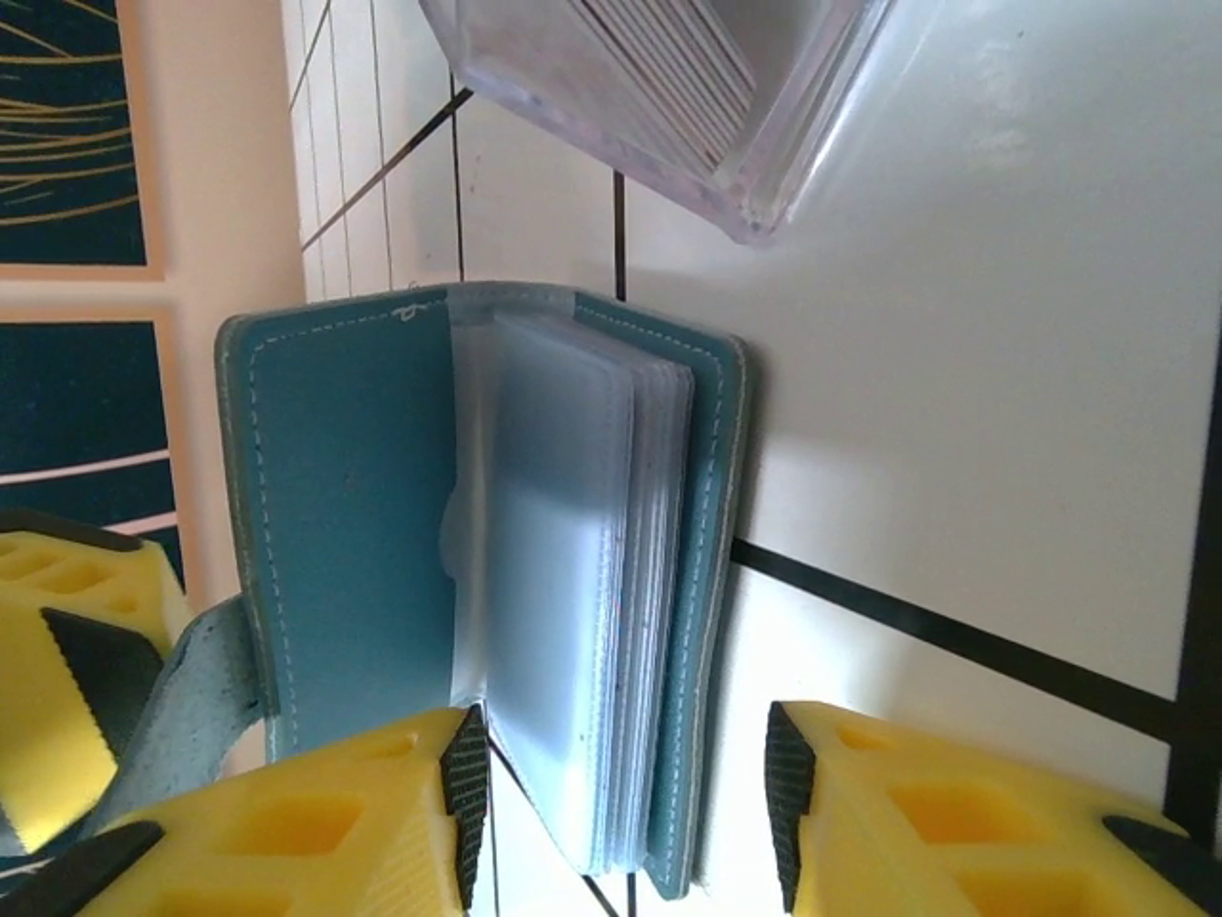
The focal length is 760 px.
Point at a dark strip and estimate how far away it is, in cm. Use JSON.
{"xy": [1135, 707], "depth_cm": 6.7}
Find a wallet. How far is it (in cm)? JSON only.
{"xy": [482, 476], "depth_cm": 14.6}
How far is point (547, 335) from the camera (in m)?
0.12
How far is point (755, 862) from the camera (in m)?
0.12
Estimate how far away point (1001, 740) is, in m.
0.08
